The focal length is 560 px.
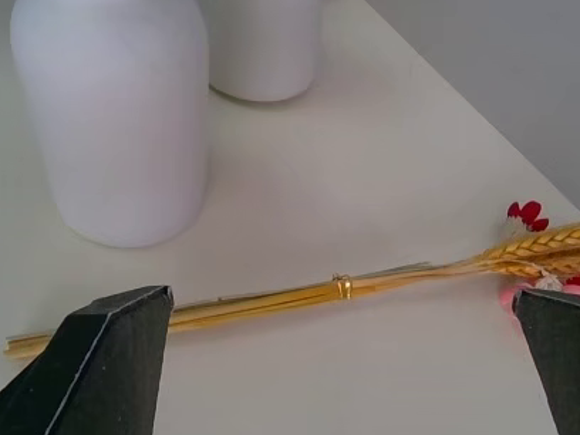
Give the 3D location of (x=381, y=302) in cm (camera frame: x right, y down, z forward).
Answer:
(4.7, 4.4, 28.7)

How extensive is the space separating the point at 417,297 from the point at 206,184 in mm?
133

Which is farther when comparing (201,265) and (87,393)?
(201,265)

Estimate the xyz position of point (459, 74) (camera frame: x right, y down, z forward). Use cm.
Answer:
(13.6, -11.4, 45.4)

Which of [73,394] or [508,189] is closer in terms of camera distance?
[73,394]

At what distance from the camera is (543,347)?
93 mm

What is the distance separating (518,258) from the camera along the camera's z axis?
10.90 inches

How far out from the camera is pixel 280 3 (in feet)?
1.045

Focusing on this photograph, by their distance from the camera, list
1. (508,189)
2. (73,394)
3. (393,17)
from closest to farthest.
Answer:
(73,394) < (508,189) < (393,17)

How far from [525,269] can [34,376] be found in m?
0.258

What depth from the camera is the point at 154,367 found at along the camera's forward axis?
94 millimetres

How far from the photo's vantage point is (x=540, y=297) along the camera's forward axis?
0.311ft

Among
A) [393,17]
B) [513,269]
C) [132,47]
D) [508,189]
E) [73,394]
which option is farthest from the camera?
[393,17]

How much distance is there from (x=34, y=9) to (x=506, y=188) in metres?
0.291

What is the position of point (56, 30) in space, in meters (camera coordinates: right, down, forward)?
(-0.085, -0.068, 0.208)

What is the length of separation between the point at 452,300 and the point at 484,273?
0.074 feet

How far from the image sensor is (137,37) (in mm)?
210

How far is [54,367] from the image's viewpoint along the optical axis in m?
0.067

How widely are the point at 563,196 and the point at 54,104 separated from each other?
1.038 ft

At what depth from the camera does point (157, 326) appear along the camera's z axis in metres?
0.097

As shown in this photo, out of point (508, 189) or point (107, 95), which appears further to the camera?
point (508, 189)

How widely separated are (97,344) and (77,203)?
0.202 meters

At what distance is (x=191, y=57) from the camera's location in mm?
230
